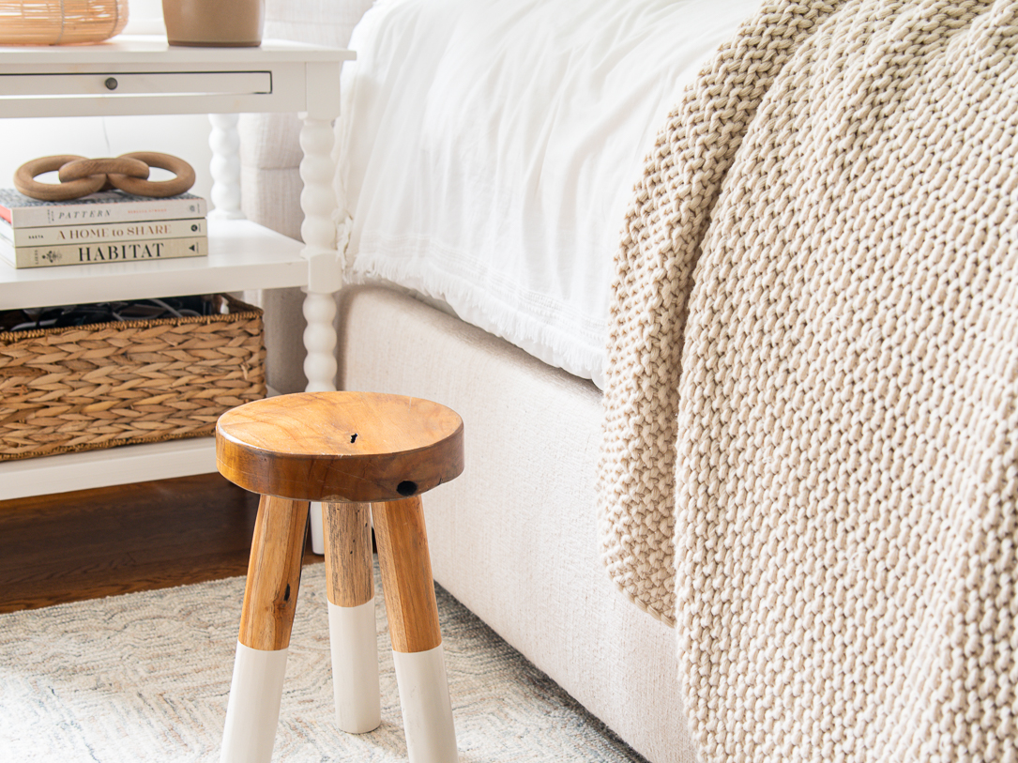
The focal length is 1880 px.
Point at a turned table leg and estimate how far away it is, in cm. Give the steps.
Pixel: (318, 267)
Endpoints: (311, 113), (321, 555)
Span in the image = √((321 - 311)² + (555 - 113)²) = 442 px
True span ≈ 62.3 cm
Distance = focal length · true span / span in the image = 1880 · 62.3 / 442 = 265.0 cm
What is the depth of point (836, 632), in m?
1.715
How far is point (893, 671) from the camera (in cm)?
166.4
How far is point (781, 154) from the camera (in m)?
1.778
